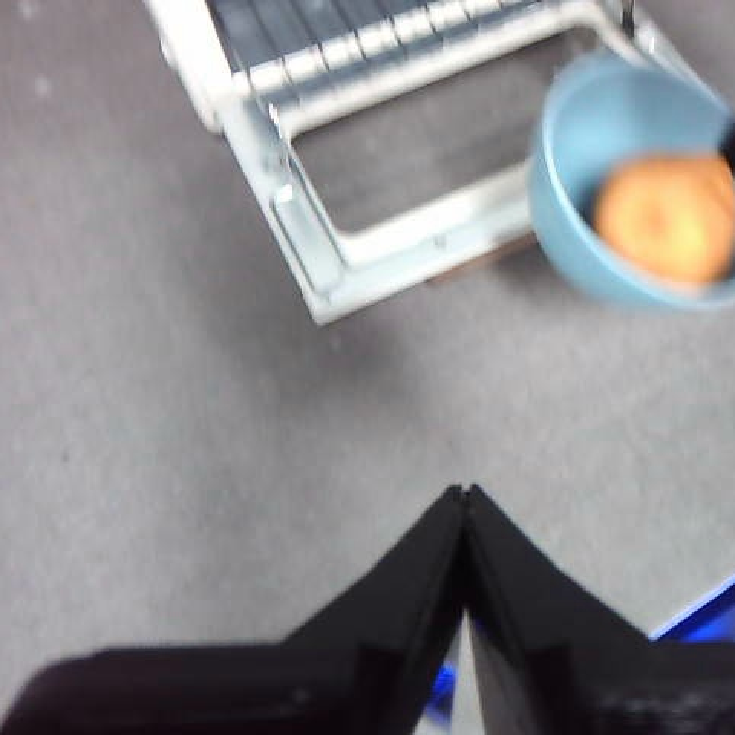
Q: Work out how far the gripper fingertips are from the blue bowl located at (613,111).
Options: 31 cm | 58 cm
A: 31 cm
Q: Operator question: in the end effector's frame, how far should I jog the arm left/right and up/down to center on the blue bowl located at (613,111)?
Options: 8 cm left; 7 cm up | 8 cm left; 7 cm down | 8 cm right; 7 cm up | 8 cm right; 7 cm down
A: 8 cm right; 7 cm up
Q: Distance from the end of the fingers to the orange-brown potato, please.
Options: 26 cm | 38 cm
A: 26 cm
